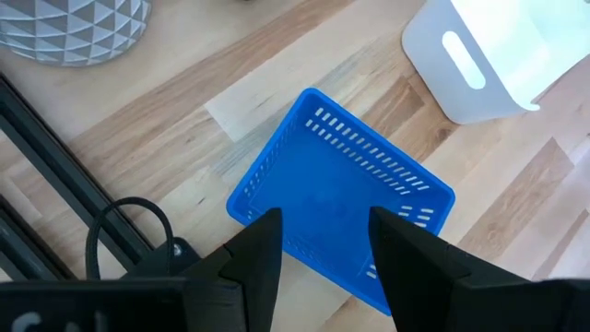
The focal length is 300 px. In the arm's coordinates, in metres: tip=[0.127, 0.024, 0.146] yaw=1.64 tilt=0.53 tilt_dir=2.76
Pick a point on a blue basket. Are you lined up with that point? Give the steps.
Blue basket: pixel (328, 171)
Where the gripper would land: (264, 212)
Gap right in the picture ≈ 0.060 m
Gap up in the picture ≈ 0.039 m
Picture right, in the arm's axes = (cos(yaw), sin(yaw)) = (cos(1.64), sin(1.64)) = (-0.069, 0.998)
Picture up, in the arm's axes = (-sin(yaw), cos(yaw)) = (-0.998, -0.069)
Move = gap right · picture right + gap up · picture up = 0.060 · (-0.069, 0.998) + 0.039 · (-0.998, -0.069) = (-0.043, 0.057) m
Target = tip + move = (0.127, 0.024) + (-0.043, 0.057) = (0.084, 0.081) m
Length of the move = √((-0.043)² + 0.057²) = 0.071 m
Lined up (within 0.02 m)? 0.071 ≥ 0.02, so no
